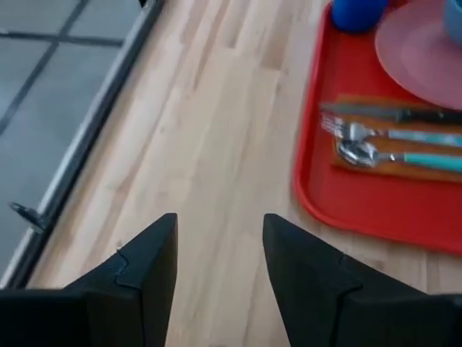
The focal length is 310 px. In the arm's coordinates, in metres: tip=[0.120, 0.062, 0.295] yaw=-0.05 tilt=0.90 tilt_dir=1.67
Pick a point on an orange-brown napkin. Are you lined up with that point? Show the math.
Orange-brown napkin: pixel (387, 170)
Going straight down, the gripper lands at: (253, 321)
Error right in the image ≈ 0.191 m
Error up in the image ≈ 0.178 m
Image right, in the arm's axes = (cos(yaw), sin(yaw)) = (cos(-0.05), sin(-0.05)) = (0.999, -0.050)
Image up, in the arm's axes = (-sin(yaw), cos(yaw)) = (0.050, 0.999)
Move = error right × image right + error up × image up = 0.191 × (0.999, -0.050) + 0.178 × (0.050, 0.999) = (0.200, 0.168) m
Goal = tip + move = (0.120, 0.062) + (0.200, 0.168) = (0.320, 0.230) m
Length of the move = √(0.200² + 0.168²) = 0.261 m
Lined up (within 0.02 m)? 0.261 ≥ 0.02, so no
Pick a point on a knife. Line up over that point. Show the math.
Knife: pixel (416, 115)
Going straight down, the gripper lands at: (253, 321)
Error right in the image ≈ 0.248 m
Error up in the image ≈ 0.254 m
Image right, in the arm's axes = (cos(yaw), sin(yaw)) = (cos(-0.05), sin(-0.05)) = (0.999, -0.050)
Image up, in the arm's axes = (-sin(yaw), cos(yaw)) = (0.050, 0.999)
Move = error right × image right + error up × image up = 0.248 × (0.999, -0.050) + 0.254 × (0.050, 0.999) = (0.260, 0.241) m
Goal = tip + move = (0.120, 0.062) + (0.260, 0.241) = (0.380, 0.303) m
Length of the move = √(0.260² + 0.241²) = 0.355 m
Already lined up (within 0.02 m)? 0.355 ≥ 0.02, so no
